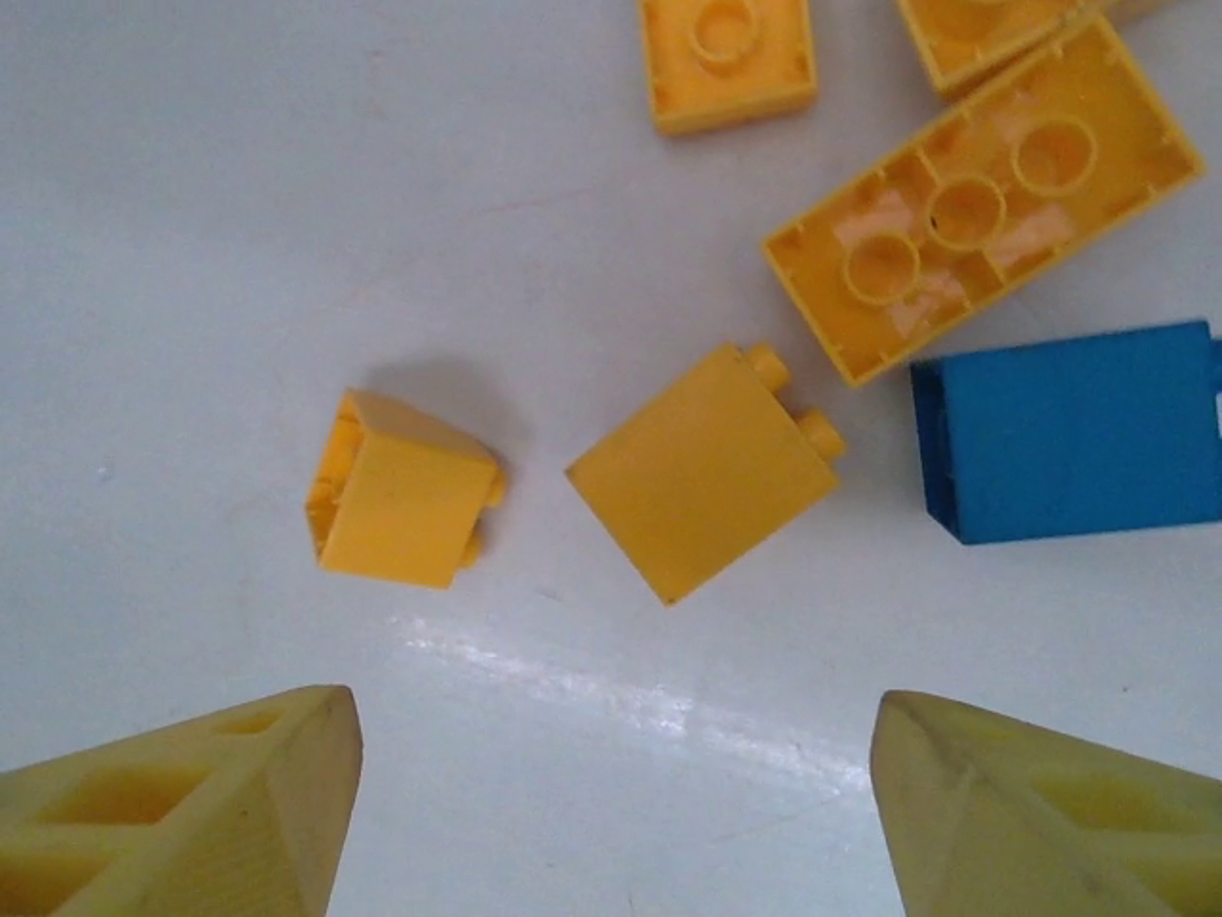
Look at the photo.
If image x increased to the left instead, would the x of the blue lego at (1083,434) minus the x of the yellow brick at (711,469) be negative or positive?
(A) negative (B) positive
(A)

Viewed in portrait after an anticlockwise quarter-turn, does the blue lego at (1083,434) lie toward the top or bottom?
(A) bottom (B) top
(B)

